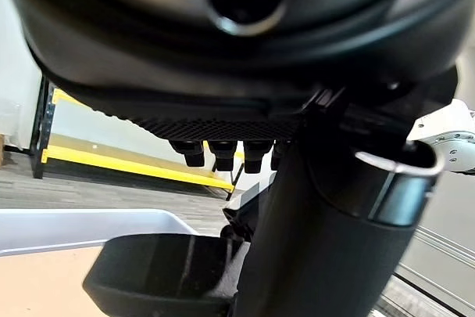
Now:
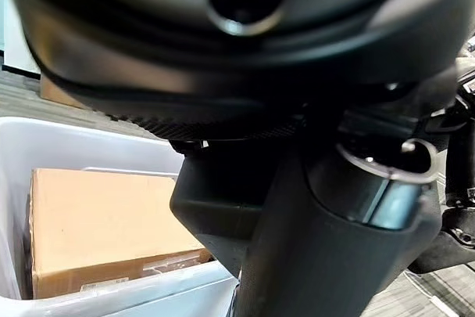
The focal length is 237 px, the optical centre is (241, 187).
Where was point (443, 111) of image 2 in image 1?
hidden
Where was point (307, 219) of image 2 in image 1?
on the gripper
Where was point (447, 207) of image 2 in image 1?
hidden
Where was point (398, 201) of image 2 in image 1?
moved
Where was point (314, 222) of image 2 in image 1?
on the gripper
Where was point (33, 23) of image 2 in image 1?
on the gripper
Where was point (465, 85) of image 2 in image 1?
hidden
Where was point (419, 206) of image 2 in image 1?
on the gripper
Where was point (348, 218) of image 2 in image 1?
on the gripper
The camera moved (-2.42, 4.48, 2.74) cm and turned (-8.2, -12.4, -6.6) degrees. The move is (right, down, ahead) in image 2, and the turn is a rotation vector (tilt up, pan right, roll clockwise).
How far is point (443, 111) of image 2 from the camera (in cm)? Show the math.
Match in image 1: hidden, so can't triangulate
Estimated depth ≈ 17.3 cm
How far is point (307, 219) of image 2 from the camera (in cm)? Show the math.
Match in image 1: it moves with the camera, so can't triangulate
Estimated depth ≈ 6.0 cm
